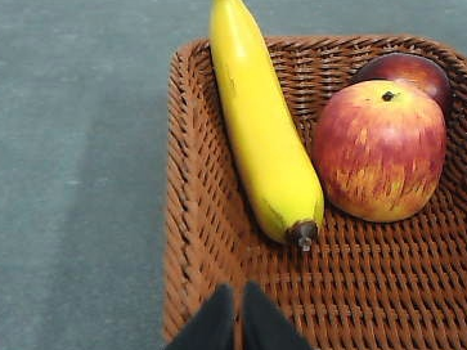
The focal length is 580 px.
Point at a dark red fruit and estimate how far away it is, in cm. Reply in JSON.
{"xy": [409, 73], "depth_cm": 35.2}
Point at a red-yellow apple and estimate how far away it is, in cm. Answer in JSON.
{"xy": [380, 151], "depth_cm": 29.0}
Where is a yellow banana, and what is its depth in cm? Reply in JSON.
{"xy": [261, 115], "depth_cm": 33.2}
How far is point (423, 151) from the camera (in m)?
0.291
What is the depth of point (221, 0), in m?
0.372
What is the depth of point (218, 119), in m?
0.370
